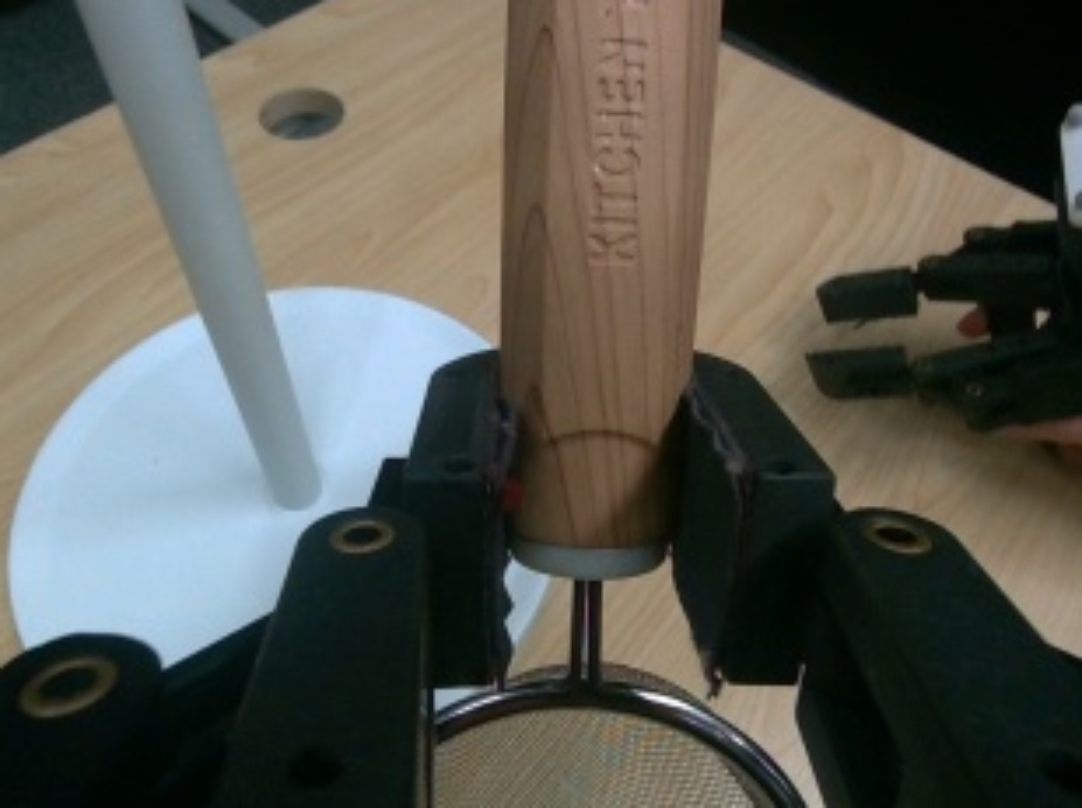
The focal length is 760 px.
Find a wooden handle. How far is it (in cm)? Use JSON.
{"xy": [614, 33], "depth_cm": 8.5}
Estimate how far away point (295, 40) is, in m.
0.49
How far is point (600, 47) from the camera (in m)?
0.09
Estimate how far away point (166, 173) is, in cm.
16.9
